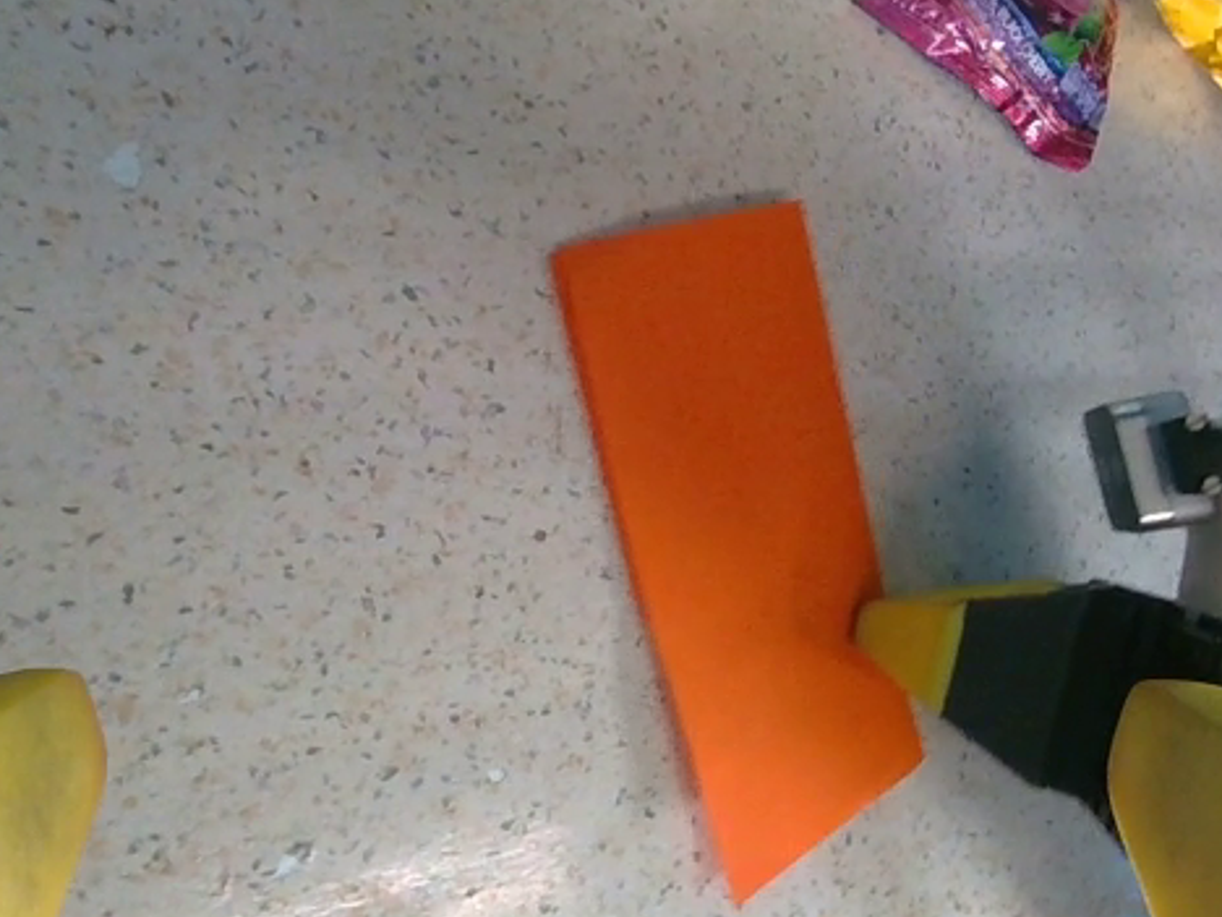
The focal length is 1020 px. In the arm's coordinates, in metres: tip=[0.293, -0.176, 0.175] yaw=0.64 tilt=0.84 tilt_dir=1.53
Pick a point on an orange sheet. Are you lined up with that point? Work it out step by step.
Orange sheet: at (695, 320)
Where the gripper would land if lowered vertically: (189, 595)
Error right in the image ~ 0.144 m
Error up in the image ~ 0.076 m
Image right, in the arm's axes = (cos(yaw), sin(yaw)) = (cos(0.64), sin(0.64)) = (0.802, 0.597)
Image up, in the arm's axes = (-sin(yaw), cos(yaw)) = (-0.597, 0.802)
Move = error right * image right + error up * image up = 0.144 * (0.802, 0.597) + 0.076 * (-0.597, 0.802) = (0.070, 0.147) m
Target = tip + move = (0.293, -0.176) + (0.070, 0.147) = (0.363, -0.029) m
Length of the move = sqrt(0.070**2 + 0.147**2) = 0.163 m
Lined up (within 0.02 m)? 0.163 >= 0.02, so no
